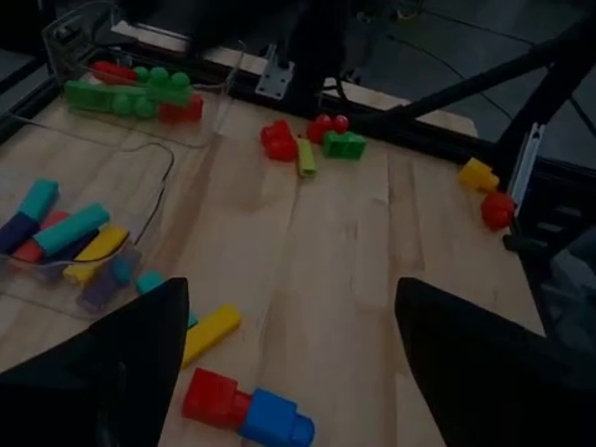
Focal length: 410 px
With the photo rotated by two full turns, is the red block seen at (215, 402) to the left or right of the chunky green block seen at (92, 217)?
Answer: right
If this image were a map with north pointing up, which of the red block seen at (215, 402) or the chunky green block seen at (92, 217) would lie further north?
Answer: the chunky green block
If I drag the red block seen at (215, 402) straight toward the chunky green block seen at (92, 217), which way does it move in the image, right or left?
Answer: left
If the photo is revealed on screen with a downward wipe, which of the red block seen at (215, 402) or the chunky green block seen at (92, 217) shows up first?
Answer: the chunky green block
